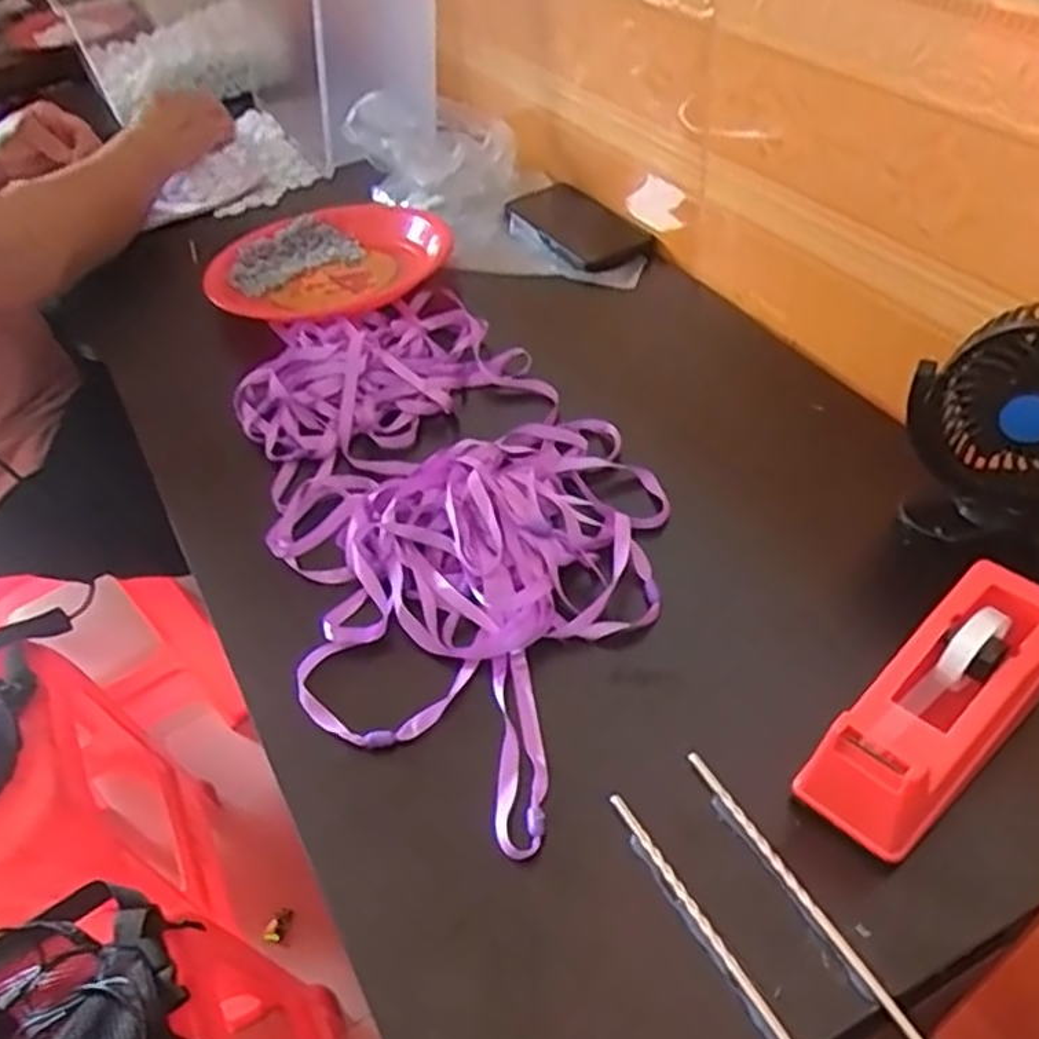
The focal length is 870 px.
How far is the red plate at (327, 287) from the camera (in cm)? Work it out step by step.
Endpoints: (202, 280), (453, 243)
Real size ≈ 24.7 cm
Apparent size = √((453 − 202)² + (280 − 243)²) = 254 px
Distance from the camera = focal length × real size ÷ apparent size = 870 × 24.7 ÷ 254 = 84.6 cm
